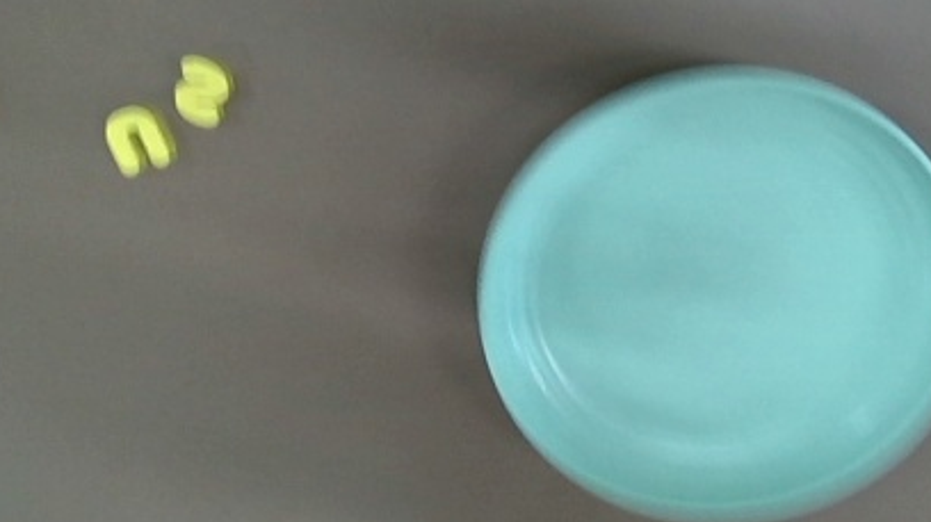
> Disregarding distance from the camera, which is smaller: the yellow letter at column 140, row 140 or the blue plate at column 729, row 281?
yellow letter
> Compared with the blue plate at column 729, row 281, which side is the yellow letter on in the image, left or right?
left
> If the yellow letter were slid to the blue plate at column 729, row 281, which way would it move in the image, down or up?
down
